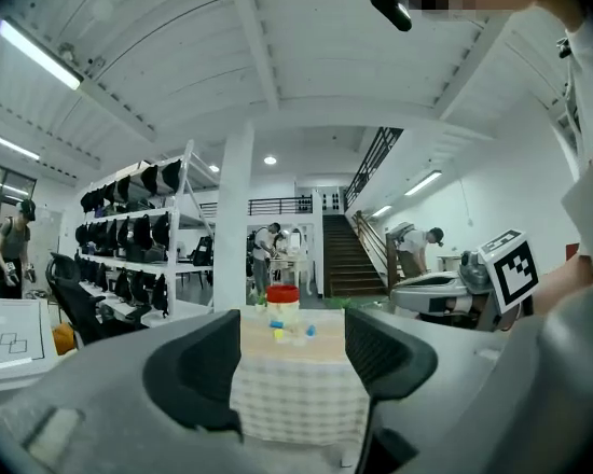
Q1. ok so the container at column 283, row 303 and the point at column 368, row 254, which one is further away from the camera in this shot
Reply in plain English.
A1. Farther: the point at column 368, row 254

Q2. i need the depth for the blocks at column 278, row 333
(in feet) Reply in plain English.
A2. It's 2.2 ft away.

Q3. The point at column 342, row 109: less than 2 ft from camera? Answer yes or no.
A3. No.

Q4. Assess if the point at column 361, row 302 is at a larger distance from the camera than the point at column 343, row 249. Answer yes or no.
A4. No.

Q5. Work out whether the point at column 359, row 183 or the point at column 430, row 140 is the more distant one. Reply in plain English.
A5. The point at column 359, row 183 is further.

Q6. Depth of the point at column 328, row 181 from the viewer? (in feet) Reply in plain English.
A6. 26.1 ft, roughly.

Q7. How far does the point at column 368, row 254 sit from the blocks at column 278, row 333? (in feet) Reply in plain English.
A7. ~14.1 ft

